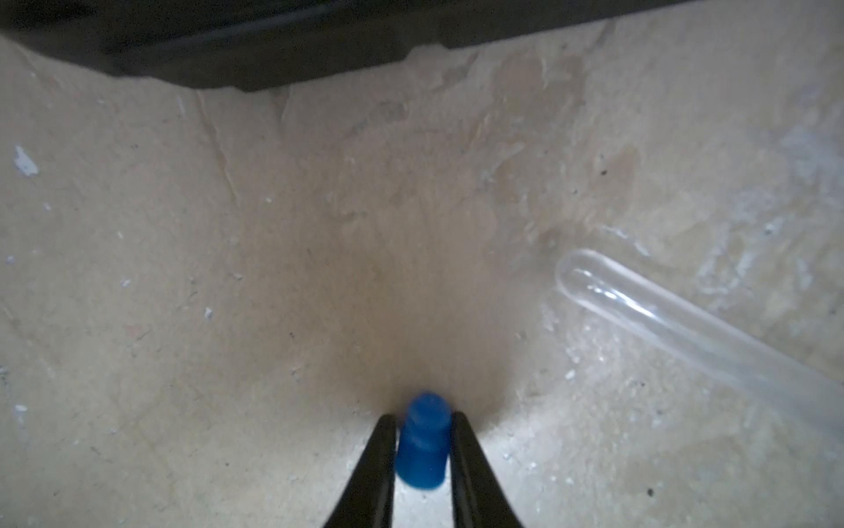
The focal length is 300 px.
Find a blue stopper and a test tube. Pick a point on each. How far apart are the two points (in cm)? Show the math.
Blue stopper: pixel (426, 430), depth: about 8.6 cm
Test tube: pixel (611, 290), depth: about 8.7 cm
Difference in the image plane: about 6.6 cm
Depth difference = 8.7 - 8.6 = 0.1 cm
Straight-line distance = sqrt(difference in the image plane^2 + depth difference^2) = sqrt(6.6^2 + 0.1^2) = 6.6 cm
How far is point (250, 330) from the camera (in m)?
0.094
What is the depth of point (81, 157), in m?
0.087
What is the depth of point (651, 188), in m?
0.082
